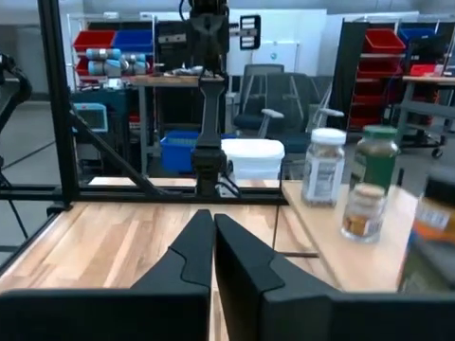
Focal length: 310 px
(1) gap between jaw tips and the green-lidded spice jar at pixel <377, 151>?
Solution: 43.4 cm.
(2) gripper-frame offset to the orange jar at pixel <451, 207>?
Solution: Right: 19.5 cm, down: 5.2 cm, forward: 11.4 cm.
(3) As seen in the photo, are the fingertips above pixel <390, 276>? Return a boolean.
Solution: True.
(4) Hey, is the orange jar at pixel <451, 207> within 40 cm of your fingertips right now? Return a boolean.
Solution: True
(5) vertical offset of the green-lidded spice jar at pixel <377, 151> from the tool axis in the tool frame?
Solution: Down: 7.1 cm.
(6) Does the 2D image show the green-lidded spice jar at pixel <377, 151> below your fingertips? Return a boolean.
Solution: False.
